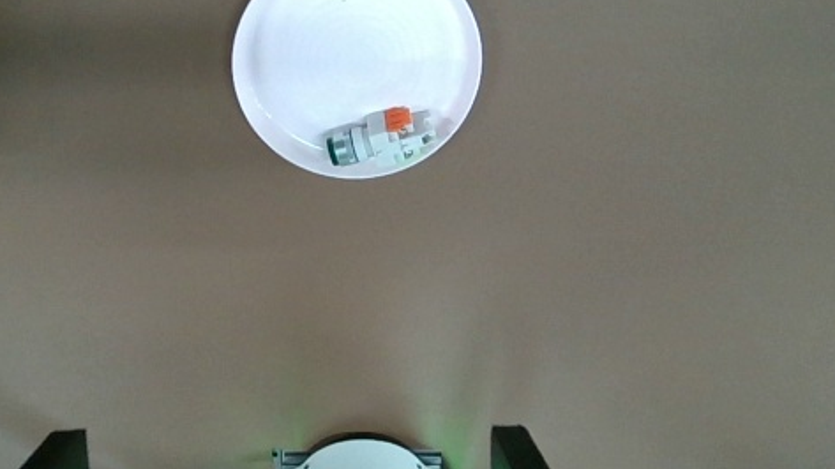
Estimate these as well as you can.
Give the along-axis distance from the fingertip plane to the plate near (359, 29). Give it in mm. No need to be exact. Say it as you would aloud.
Three hundred sixty millimetres.
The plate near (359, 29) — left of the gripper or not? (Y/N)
N.
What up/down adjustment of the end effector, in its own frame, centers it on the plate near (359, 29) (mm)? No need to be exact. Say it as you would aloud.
Up one hundred thirty-nine millimetres.
